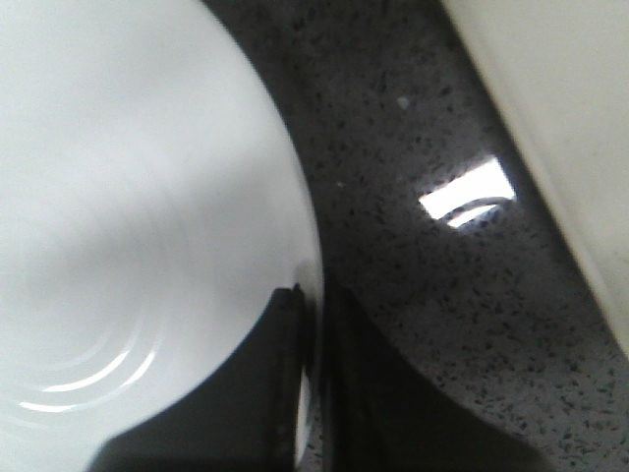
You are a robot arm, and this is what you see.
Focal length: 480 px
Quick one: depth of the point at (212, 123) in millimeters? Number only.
128

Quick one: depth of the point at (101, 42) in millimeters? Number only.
126

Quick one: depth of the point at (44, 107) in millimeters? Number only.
131

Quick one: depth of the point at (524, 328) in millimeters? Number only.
127

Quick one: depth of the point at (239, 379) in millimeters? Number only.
76

